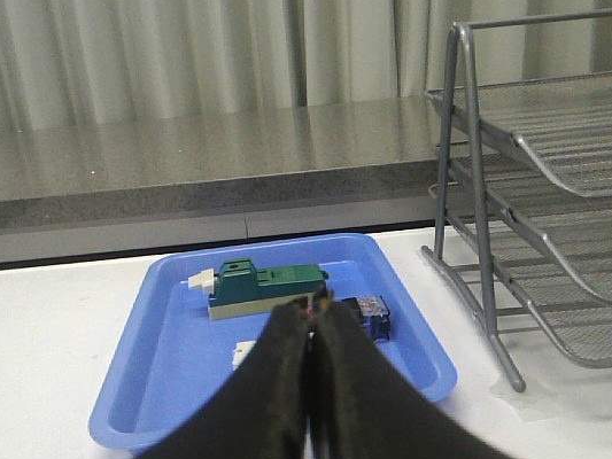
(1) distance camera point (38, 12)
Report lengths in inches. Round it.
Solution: approx. 49 in
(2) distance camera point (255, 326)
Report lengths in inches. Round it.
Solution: approx. 22 in
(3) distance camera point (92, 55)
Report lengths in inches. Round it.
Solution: approx. 49 in
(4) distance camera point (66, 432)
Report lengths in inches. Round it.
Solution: approx. 17 in
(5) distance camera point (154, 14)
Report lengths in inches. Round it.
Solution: approx. 48 in
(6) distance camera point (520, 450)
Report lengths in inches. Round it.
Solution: approx. 15 in
